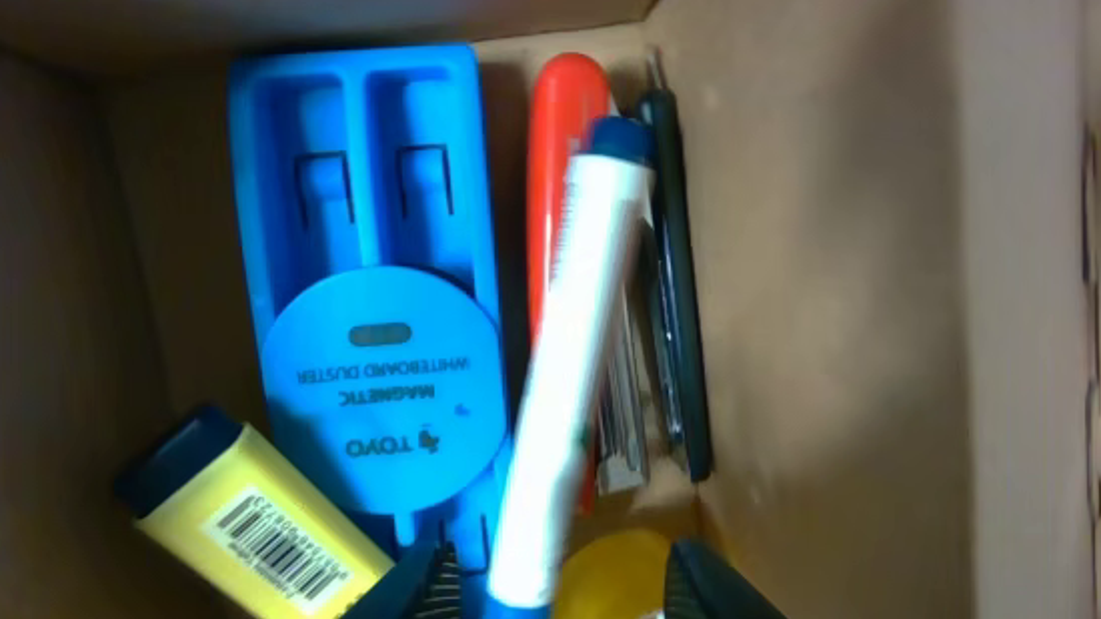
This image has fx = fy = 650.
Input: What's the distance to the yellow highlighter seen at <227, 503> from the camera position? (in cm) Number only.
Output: 11.8
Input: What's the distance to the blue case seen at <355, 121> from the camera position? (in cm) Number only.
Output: 13.5
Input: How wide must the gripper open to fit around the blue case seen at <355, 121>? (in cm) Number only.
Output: 5.0
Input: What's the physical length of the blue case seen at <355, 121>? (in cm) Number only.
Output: 10.6
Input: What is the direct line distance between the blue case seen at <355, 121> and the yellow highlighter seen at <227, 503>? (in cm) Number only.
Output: 8.0
